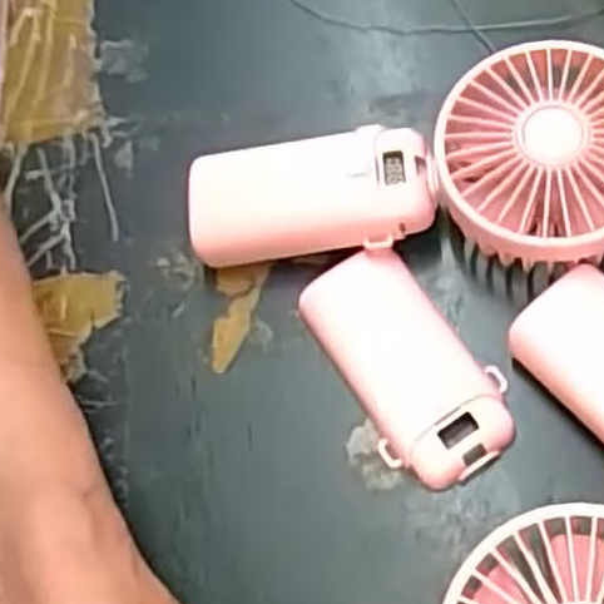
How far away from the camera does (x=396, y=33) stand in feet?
1.382

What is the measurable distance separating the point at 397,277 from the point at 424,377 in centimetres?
4.3

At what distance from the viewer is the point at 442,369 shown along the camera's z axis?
0.351 meters

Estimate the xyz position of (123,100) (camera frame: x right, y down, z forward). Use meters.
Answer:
(-0.076, -0.089, 0.433)

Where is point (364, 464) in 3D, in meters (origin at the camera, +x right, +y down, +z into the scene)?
(0.024, 0.061, 0.360)

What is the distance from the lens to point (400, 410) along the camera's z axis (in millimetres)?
350

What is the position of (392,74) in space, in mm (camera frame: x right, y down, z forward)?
(40, -100, 413)

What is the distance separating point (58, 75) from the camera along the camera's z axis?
17.41 inches

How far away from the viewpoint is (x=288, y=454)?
0.367 meters

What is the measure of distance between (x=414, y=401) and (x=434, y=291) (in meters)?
0.051

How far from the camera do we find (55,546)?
27.5 cm

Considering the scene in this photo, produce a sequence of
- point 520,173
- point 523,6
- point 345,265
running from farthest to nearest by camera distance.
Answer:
point 523,6 > point 345,265 > point 520,173

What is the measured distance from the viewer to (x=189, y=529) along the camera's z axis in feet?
1.211

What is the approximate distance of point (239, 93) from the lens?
1.390 ft

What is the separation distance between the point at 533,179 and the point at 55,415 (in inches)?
7.07

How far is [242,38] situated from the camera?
436 millimetres

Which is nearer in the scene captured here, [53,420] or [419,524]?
[53,420]

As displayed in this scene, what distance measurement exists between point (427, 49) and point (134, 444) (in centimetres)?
20.7

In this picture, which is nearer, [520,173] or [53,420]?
[53,420]

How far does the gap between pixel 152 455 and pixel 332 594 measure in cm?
8.8

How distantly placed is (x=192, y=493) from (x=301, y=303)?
8.2 cm

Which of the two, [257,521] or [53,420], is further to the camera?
[257,521]

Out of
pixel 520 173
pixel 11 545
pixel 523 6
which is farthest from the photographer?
pixel 523 6
